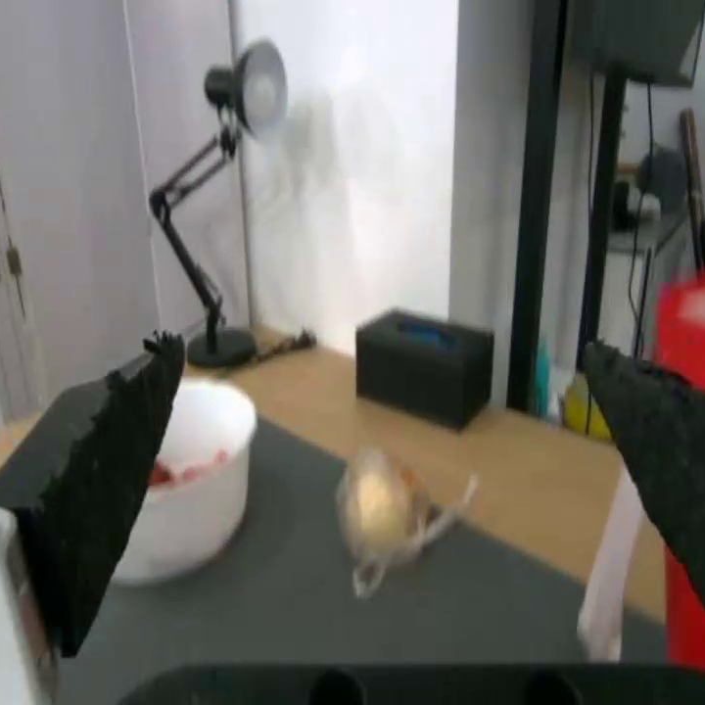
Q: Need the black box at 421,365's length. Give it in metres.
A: 0.228 metres
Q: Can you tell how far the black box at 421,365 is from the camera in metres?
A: 0.762 metres
